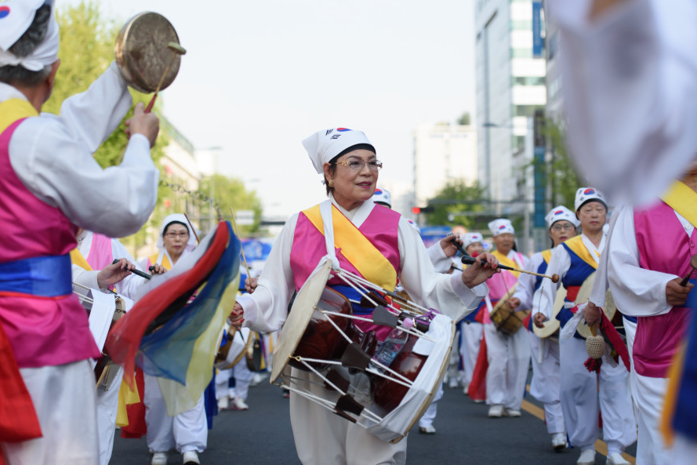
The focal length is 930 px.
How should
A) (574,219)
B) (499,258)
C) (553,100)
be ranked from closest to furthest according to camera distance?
(574,219), (499,258), (553,100)

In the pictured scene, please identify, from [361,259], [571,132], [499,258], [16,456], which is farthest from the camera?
[499,258]

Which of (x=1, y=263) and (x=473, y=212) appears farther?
(x=473, y=212)

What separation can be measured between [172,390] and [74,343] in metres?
0.55

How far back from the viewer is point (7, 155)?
3.07 metres

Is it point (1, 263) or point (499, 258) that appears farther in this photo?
point (499, 258)

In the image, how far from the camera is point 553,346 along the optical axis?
958 centimetres

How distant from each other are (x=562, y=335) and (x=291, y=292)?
387cm

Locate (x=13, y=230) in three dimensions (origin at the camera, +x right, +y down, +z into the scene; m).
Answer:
(-1.10, -0.01, 3.05)

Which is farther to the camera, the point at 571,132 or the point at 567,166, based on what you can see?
the point at 567,166

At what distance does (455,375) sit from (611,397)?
9.45m

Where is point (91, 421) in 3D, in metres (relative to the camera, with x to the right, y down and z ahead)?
(-0.87, 0.64, 3.17)

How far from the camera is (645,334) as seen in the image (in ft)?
16.8

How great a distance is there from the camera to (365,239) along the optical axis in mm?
5005

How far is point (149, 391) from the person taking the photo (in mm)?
8392

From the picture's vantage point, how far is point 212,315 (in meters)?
3.62

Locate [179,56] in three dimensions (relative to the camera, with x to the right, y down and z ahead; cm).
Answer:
(-67, -70, 372)

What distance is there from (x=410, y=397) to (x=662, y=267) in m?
1.74

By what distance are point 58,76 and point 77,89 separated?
0.64 meters

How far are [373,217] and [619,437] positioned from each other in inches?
154

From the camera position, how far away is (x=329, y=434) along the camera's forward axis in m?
4.80

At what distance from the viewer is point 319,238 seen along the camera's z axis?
5061 millimetres

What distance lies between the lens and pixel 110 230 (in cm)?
314
